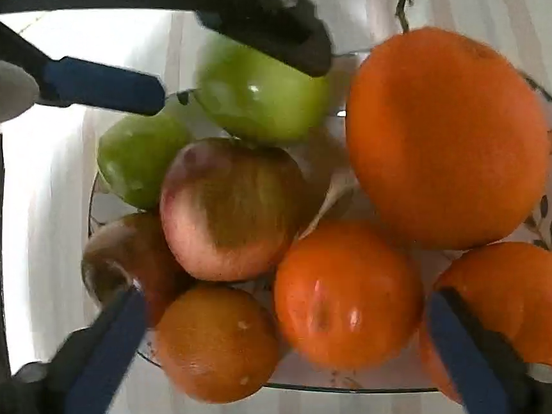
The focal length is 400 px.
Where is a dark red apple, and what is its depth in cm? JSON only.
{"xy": [232, 200], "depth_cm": 15.0}
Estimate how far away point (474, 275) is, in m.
0.12
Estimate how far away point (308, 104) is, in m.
0.15
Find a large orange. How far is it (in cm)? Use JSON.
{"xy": [446, 131], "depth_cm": 11.4}
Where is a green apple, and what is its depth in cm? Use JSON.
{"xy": [254, 95], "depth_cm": 14.4}
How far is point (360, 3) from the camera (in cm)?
21.1
